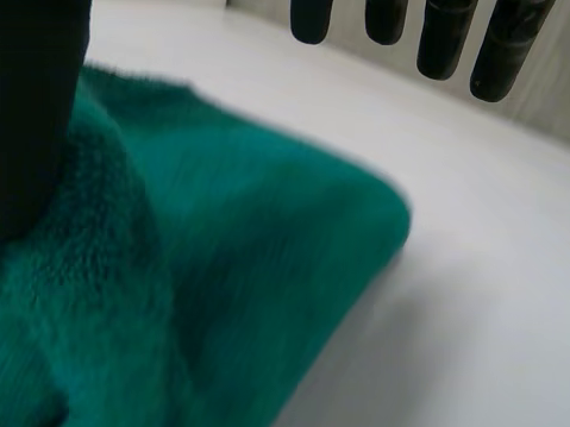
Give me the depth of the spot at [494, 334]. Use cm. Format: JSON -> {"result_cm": 24.1}
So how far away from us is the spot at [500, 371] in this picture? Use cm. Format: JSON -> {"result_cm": 22.1}
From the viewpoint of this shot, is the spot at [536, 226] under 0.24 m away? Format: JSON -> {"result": false}
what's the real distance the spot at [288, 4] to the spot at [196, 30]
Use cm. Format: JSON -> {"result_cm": 20.4}
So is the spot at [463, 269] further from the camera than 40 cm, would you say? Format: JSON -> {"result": false}
